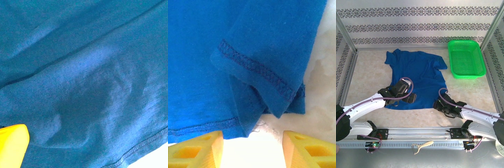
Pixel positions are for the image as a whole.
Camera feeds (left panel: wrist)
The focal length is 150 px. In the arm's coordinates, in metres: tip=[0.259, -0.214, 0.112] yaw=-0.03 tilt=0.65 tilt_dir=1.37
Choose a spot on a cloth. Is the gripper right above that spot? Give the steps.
Cloth: pixel (94, 75)
Spot straight below the gripper: (91, 120)
Gap right in the image ≈ 0.004 m
Gap up in the image ≈ 0.058 m
Image right, in the arm's axes = (cos(yaw), sin(yaw)) = (cos(-0.03), sin(-0.03)) = (1.000, -0.030)
Image up, in the arm's axes = (-sin(yaw), cos(yaw)) = (0.030, 1.000)
Move = gap right × image right + gap up × image up = 0.004 × (1.000, -0.030) + 0.058 × (0.030, 1.000) = (0.006, 0.058) m
Goal = tip + move = (0.259, -0.214) + (0.006, 0.058) = (0.265, -0.156) m
Distance to move = √(0.006² + 0.058²) = 0.058 m
Lined up (within 0.02 m)? 0.058 ≥ 0.02, so no
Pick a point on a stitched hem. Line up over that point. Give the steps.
Stitched hem: pixel (162, 134)
Spot straight below the gripper: (91, 120)
Gap right in the image ≈ 0.096 m
Gap up in the image ≈ -0.020 m
Image right, in the arm's axes = (cos(yaw), sin(yaw)) = (cos(-0.03), sin(-0.03)) = (1.000, -0.030)
Image up, in the arm's axes = (-sin(yaw), cos(yaw)) = (0.030, 1.000)
Move = gap right × image right + gap up × image up = 0.096 × (1.000, -0.030) + (-0.020) × (0.030, 1.000) = (0.095, -0.023) m
Goal = tip + move = (0.259, -0.214) + (0.095, -0.023) = (0.354, -0.237) m
Distance to move = √(0.095² + (-0.023)²) = 0.098 m
Lined up before the move (within 0.02 m)? 0.098 ≥ 0.02, so no
